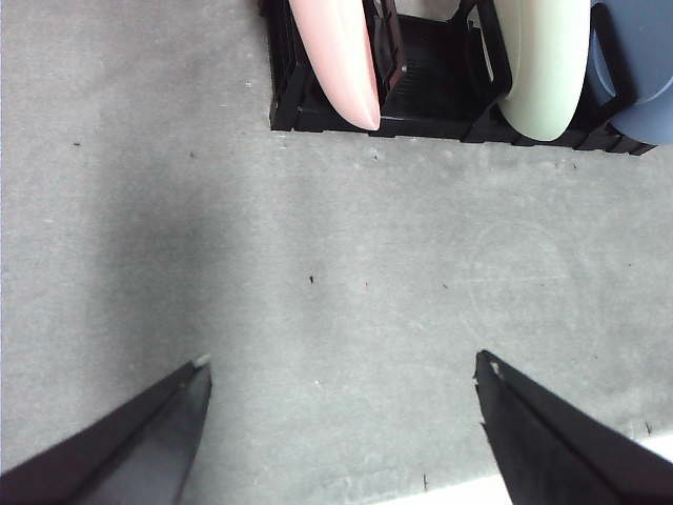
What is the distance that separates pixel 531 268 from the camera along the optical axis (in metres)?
0.411

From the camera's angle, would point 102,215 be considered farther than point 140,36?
No

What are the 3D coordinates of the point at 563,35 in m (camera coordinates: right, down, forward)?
(0.132, -0.132, 0.290)

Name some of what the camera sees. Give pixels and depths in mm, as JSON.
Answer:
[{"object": "rack", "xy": [431, 85], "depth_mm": 420}]

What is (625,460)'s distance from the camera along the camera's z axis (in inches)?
2.92

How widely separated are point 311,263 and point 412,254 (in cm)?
8.4

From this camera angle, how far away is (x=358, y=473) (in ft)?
1.038

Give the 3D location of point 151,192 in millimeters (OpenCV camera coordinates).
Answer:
(-130, -41, 325)

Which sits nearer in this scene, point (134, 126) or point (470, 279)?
point (134, 126)

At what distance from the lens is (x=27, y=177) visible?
0.991ft

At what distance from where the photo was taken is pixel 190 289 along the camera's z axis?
0.315m

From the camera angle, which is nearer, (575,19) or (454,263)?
(575,19)

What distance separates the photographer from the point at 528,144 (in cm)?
44.8

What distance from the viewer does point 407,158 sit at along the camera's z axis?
40.4 centimetres

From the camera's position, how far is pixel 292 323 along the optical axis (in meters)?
0.331

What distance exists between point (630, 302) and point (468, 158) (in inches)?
7.80

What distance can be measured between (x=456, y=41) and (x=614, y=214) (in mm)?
223

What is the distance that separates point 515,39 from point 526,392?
297mm
